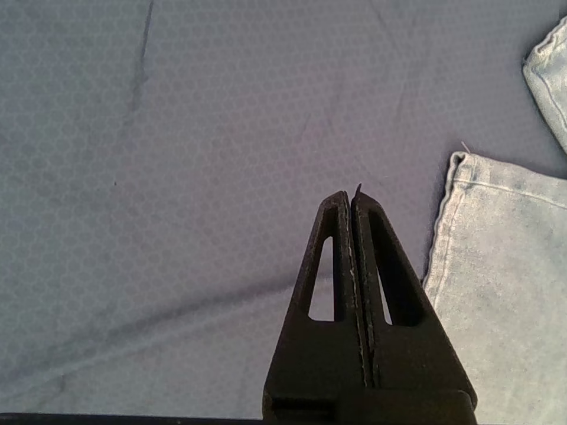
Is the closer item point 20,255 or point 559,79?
point 20,255

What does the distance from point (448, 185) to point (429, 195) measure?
1.8cm

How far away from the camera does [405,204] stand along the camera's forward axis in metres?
0.290

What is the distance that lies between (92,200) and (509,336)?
0.352 m

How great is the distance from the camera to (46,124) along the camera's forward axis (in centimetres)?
22.2

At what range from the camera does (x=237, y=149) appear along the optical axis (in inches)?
9.84

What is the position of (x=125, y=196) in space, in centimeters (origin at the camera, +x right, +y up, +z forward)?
(-9.2, 1.0, 23.5)

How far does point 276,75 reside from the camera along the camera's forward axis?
0.251 m

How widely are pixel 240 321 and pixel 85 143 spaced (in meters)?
0.144

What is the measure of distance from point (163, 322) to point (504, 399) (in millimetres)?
319

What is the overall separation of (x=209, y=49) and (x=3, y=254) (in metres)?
0.163

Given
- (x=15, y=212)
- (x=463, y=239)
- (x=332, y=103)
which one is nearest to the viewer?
(x=15, y=212)

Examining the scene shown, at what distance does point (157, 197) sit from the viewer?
24.0 centimetres

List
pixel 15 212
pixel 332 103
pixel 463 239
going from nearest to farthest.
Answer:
pixel 15 212, pixel 332 103, pixel 463 239

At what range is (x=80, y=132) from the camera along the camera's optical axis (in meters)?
0.226

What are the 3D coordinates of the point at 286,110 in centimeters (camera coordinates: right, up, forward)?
(0.3, 6.7, 25.5)

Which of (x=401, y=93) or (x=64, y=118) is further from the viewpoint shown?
(x=401, y=93)

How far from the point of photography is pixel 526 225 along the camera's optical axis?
1.050 ft

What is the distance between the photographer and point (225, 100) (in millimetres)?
244

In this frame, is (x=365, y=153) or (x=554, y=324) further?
(x=554, y=324)

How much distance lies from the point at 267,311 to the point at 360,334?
0.644 feet

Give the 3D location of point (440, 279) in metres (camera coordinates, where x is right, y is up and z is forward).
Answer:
(0.126, -0.054, 0.299)

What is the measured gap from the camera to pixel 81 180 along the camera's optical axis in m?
0.228
